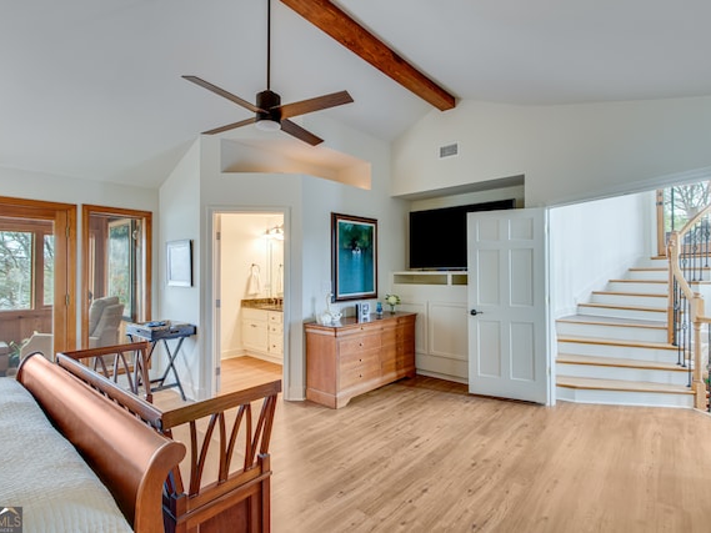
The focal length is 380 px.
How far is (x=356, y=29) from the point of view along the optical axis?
3.11 metres

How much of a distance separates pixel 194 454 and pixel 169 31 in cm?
297

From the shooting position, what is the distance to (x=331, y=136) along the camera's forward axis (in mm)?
4466

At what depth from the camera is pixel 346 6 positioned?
291 centimetres

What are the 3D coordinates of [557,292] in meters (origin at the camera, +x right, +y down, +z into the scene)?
(2.78, 0.36, 5.28)

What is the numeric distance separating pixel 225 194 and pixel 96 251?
168cm

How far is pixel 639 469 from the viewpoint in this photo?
267cm

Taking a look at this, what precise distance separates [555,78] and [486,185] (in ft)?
5.05

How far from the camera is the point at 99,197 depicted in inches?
165

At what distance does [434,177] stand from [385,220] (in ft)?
2.77

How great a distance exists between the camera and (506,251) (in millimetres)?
4102

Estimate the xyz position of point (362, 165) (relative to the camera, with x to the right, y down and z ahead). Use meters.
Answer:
(0.09, -1.34, 5.00)

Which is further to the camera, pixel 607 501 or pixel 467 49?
pixel 467 49

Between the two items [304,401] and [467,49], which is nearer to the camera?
[467,49]

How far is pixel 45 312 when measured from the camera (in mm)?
3846

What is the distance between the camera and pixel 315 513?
2165 millimetres

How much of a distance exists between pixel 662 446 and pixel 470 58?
11.5 ft

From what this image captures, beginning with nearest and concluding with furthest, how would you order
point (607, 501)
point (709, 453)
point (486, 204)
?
point (607, 501) < point (709, 453) < point (486, 204)

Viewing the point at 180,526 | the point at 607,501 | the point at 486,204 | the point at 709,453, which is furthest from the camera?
the point at 486,204

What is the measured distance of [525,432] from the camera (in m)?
3.28

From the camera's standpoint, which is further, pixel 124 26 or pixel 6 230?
pixel 6 230

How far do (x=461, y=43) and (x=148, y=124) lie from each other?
2.94 meters

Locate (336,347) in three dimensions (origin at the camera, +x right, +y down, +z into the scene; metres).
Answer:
(-0.19, 0.82, 3.83)
